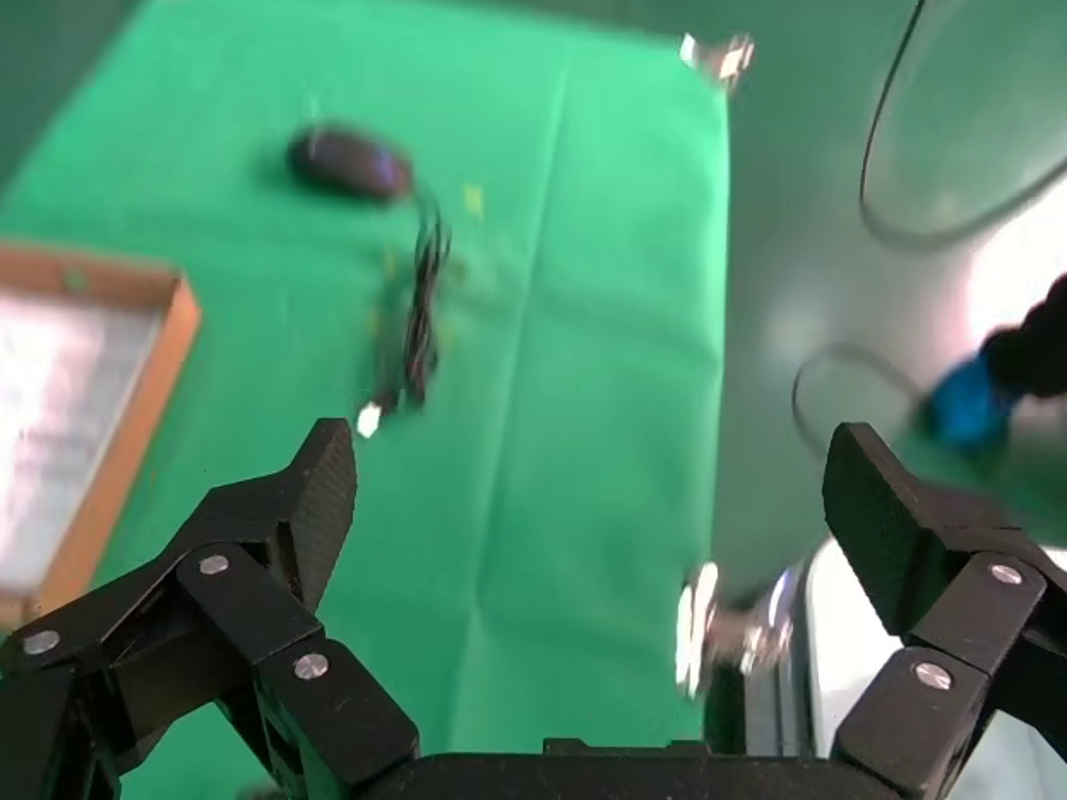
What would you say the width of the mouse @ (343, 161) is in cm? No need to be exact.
Probably around 5 cm.
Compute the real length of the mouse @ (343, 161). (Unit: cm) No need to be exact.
It comes to about 10 cm.
